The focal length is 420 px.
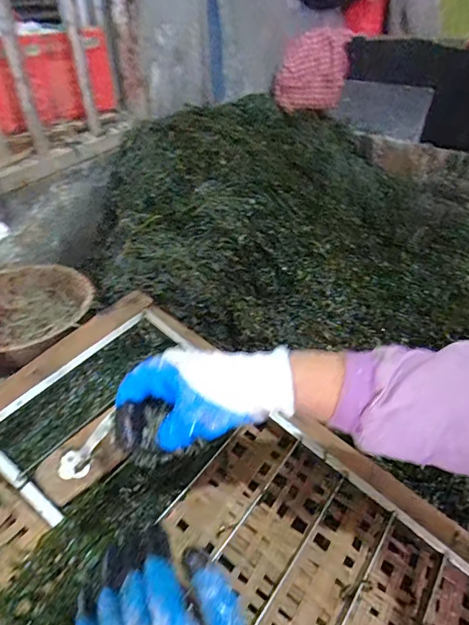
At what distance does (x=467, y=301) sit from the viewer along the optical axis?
0.89 meters

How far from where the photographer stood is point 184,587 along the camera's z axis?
12.16 inches

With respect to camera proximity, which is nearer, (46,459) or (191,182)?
(46,459)

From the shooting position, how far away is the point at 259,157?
0.75 metres

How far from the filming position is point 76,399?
48.5cm

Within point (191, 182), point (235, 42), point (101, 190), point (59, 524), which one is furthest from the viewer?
point (235, 42)

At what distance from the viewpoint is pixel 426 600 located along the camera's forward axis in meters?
0.44

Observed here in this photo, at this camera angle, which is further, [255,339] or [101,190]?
[101,190]

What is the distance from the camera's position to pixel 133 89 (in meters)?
0.84

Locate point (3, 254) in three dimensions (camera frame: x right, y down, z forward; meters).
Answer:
(-0.374, -0.094, 0.687)

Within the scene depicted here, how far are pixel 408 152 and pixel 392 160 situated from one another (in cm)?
5.5

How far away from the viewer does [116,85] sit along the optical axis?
2.747 ft

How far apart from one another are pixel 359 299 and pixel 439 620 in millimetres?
408

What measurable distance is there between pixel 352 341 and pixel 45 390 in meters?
0.41

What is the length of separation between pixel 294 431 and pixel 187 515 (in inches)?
5.88

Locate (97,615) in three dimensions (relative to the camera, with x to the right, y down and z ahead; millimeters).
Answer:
(-103, 227, 319)

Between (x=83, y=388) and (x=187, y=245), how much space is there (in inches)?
10.41

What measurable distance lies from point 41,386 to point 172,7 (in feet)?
2.54

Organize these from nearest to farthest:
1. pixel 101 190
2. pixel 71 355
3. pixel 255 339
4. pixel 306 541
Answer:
pixel 306 541, pixel 71 355, pixel 255 339, pixel 101 190

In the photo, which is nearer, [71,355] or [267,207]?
[71,355]

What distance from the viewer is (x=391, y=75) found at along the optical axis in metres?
1.18

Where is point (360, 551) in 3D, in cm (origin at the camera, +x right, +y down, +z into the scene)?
(13.4, 25.6, 45.5)

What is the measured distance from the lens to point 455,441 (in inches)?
12.24
